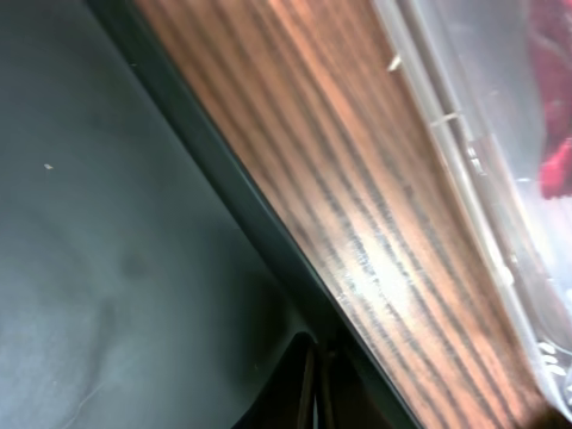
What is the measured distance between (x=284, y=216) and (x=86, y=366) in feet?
0.23

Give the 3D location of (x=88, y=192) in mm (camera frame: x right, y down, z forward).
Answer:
(-53, -6, 109)

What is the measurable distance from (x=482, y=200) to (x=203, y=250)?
0.289ft

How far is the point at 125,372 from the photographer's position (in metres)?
0.11

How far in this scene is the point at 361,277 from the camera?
11.8cm

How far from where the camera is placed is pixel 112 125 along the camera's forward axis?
10.9cm

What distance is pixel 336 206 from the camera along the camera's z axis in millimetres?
116

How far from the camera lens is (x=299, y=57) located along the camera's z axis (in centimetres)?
11.2

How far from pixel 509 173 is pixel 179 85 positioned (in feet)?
0.34

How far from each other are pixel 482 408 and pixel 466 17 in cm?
12.8

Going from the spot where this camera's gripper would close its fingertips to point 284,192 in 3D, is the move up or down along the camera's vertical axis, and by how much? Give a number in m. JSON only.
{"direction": "up", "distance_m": 0.040}

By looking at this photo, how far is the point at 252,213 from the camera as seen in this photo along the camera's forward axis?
0.373ft

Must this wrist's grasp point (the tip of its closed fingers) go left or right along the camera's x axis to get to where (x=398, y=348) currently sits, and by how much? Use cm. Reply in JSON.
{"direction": "right", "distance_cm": 2.9}

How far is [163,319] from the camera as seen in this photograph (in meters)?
0.11

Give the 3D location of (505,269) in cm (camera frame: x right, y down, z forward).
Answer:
(7.3, 1.8, 12.2)

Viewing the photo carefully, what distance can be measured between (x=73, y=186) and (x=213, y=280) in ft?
0.15

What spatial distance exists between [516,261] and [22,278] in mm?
148

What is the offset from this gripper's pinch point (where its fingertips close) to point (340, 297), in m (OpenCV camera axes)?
(0.010, -0.008, 0.023)

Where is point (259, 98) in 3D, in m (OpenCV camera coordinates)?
(-0.007, -0.033, 0.112)

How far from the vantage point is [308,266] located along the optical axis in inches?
4.52

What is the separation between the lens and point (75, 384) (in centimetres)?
11.1

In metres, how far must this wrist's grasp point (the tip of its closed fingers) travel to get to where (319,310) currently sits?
0.02
